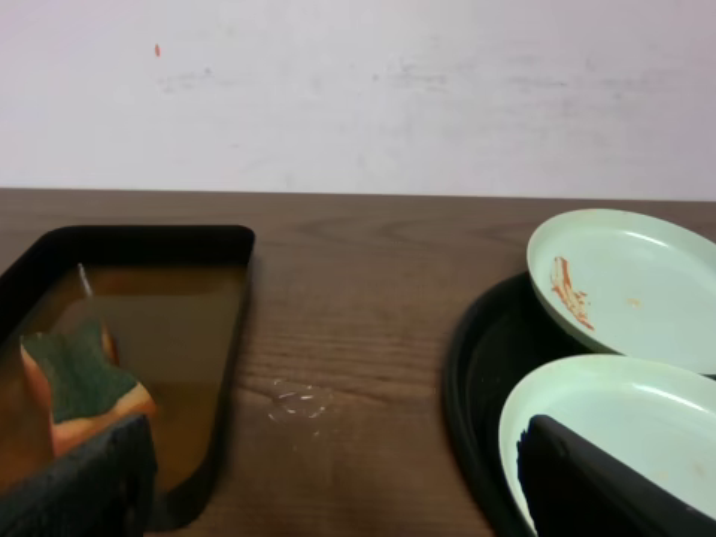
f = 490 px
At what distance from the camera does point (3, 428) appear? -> Somewhere near 28.2 cm.
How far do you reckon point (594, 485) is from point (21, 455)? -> Somewhere around 31.1 cm.
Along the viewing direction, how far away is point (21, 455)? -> It's 26.8 cm away.
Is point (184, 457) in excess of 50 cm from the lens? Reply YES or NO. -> NO
